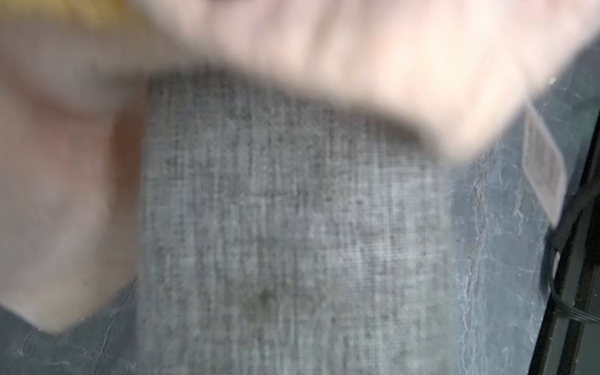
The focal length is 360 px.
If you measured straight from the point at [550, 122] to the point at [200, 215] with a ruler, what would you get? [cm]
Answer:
29.1 centimeters
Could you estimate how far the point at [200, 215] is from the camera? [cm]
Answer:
6.8 centimeters
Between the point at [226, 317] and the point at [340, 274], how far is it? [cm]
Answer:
2.2 centimeters
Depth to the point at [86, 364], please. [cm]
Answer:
18.1 centimeters
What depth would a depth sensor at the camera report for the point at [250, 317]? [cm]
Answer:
6.7 centimeters
